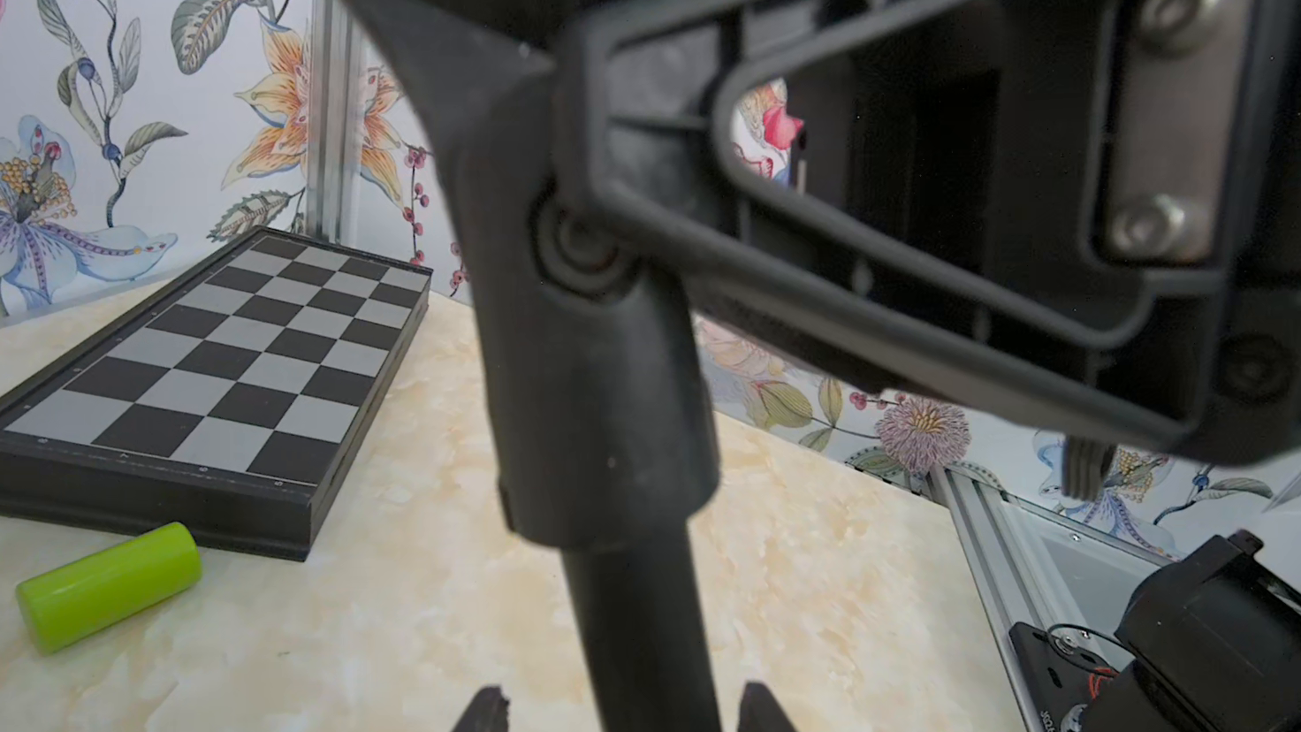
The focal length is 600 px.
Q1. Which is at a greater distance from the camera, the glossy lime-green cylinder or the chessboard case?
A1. The chessboard case is more distant.

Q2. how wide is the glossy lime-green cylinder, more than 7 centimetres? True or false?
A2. False

